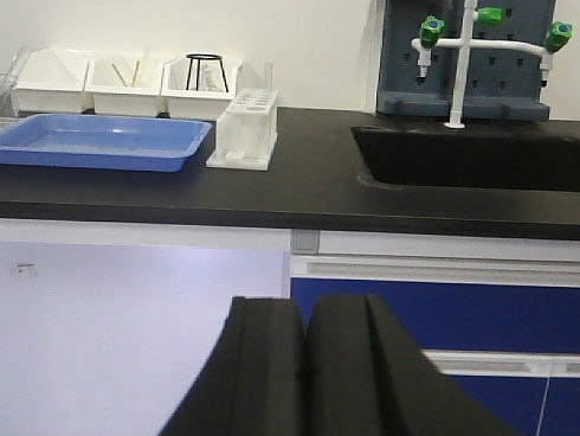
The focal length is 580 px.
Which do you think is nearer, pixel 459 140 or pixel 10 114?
pixel 10 114

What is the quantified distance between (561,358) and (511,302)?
12.6 centimetres

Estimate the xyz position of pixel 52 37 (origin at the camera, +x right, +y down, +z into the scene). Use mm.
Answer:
(-571, -436, 1406)

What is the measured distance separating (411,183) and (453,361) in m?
0.519

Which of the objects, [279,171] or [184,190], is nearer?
[184,190]

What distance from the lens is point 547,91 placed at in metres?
1.449

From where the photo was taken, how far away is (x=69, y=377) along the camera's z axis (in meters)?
1.288

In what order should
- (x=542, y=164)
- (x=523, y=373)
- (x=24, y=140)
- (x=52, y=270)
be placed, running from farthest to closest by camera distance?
(x=542, y=164) → (x=52, y=270) → (x=24, y=140) → (x=523, y=373)

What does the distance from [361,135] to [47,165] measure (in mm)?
653

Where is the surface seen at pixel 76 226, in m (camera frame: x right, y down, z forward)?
(-0.279, 0.011, 0.774)

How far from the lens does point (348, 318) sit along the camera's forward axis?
0.109m

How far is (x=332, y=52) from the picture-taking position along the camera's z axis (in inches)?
55.86

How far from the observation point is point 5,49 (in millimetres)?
1416

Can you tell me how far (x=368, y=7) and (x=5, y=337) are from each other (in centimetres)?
108.9

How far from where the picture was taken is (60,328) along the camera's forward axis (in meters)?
1.248

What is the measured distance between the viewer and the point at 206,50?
55.79 inches

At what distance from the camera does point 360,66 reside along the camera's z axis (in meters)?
1.431

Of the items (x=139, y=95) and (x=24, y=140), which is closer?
(x=24, y=140)

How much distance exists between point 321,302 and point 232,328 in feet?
0.064

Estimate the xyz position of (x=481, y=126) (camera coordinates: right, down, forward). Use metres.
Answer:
(0.439, -0.211, 1.330)

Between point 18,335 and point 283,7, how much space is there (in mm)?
935

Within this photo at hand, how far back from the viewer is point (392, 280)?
0.827 metres

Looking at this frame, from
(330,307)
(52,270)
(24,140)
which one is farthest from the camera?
(52,270)
